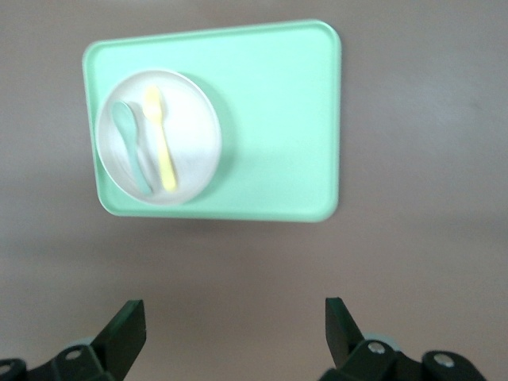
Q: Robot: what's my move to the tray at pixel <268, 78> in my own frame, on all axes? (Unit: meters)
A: 0.030 to the right / 0.182 up / 0.274 forward
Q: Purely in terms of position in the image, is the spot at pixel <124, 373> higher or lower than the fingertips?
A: lower
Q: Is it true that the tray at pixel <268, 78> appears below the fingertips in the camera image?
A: no
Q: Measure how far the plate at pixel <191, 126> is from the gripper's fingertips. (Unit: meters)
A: 0.330
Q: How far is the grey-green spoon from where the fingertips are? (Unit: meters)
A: 0.371
